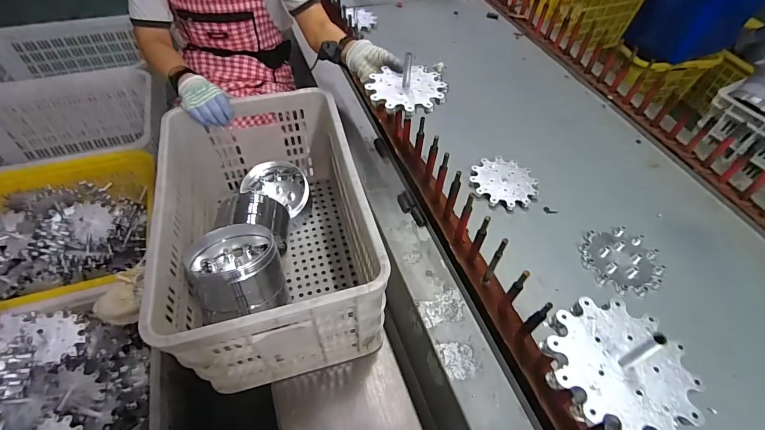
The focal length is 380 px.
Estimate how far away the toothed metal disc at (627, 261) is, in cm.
72.1
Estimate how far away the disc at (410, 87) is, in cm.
69.8
